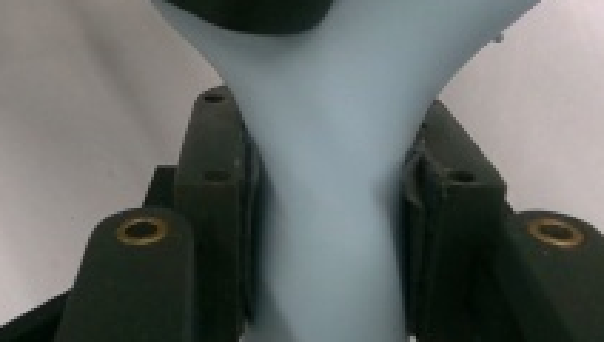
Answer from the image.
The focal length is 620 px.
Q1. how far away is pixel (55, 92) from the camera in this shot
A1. About 18.8 cm

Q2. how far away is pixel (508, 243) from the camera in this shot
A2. About 7.3 cm

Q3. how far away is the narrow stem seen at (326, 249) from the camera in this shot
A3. About 8.5 cm

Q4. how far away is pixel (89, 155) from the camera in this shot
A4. About 17.9 cm

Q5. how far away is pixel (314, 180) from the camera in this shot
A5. About 8.5 cm

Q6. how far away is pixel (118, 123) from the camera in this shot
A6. About 18.4 cm

